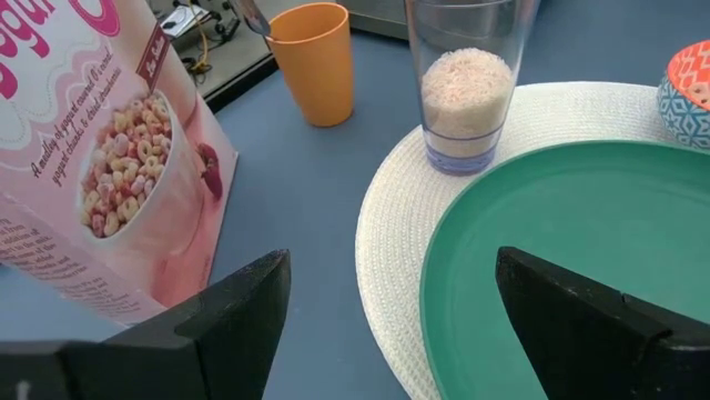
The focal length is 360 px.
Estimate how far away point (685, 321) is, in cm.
6.2
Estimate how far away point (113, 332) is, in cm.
26.7
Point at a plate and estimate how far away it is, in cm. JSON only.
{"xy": [597, 205], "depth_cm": 26.2}
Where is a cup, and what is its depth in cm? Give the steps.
Location: (318, 21)
Endpoints: (280, 68), (351, 62)
Apparent size = √((351 - 280)² + (68 - 62)²) = 71 px
Real size ≈ 6.9 cm
Depth = focal length × real size / apparent size = 360 × 6.9 / 71 = 35.0 cm
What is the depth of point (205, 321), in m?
0.063
